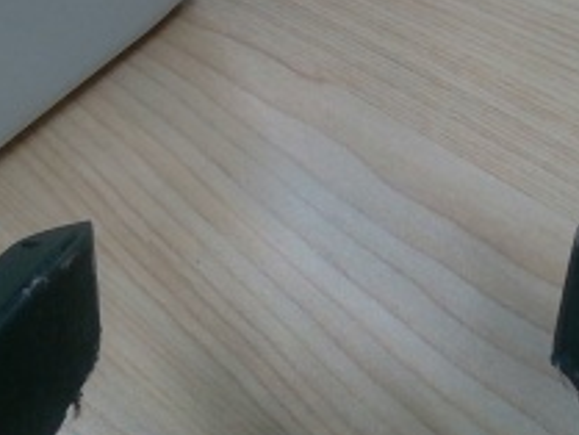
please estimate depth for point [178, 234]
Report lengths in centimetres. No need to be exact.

16 cm

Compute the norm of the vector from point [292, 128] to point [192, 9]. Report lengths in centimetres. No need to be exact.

7 cm

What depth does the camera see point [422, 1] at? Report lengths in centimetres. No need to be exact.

20 cm

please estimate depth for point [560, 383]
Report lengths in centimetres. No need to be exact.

13 cm

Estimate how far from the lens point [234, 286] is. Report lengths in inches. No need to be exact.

6 in

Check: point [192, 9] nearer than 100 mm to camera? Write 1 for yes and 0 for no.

0

